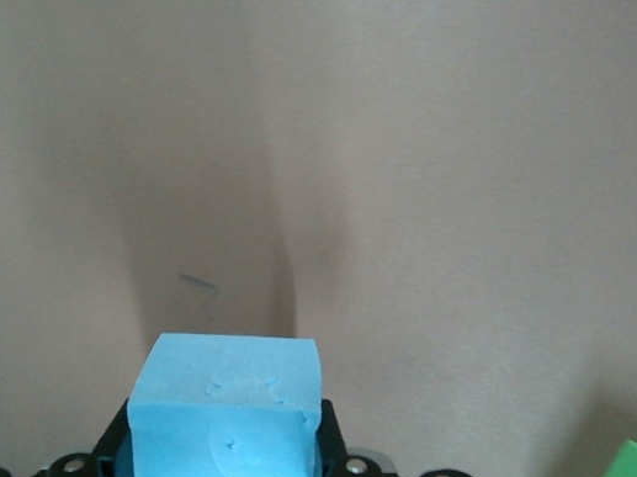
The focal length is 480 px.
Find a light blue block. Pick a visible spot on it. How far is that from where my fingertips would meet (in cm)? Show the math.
Where the fingertips would meet: pixel (227, 441), depth: about 16.4 cm
Light blue block: pixel (224, 414), depth: about 13.4 cm
Ahead = object depth - fingertip depth = 13.4 - 16.4 = -3.0 cm
Right of the fingertips: about 0.1 cm
Down from the fingertips: about -1.9 cm
Total distance = sqrt(ahead^2 + right^2 + down^2) = sqrt((-3.0)^2 + 0.1^2 + (-1.9)^2) = 3.6 cm
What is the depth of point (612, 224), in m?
0.191
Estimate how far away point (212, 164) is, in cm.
21.4
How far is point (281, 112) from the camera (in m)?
0.205
